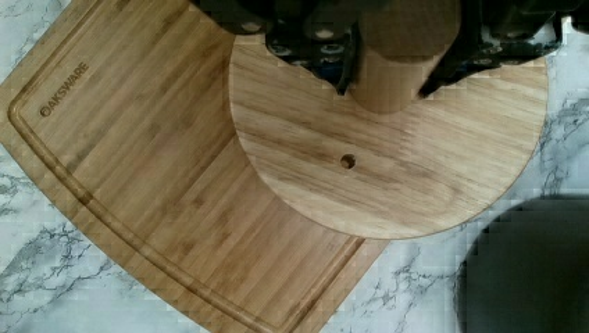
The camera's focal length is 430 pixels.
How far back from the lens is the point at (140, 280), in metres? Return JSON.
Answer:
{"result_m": 0.306}
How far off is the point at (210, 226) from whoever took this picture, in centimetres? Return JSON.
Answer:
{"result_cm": 30.7}
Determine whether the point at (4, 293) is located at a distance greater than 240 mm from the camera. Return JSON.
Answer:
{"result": true}
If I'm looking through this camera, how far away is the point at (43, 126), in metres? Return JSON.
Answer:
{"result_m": 0.313}
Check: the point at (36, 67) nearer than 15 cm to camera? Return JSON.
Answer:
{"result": false}
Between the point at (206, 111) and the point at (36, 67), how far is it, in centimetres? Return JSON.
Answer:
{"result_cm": 13.0}
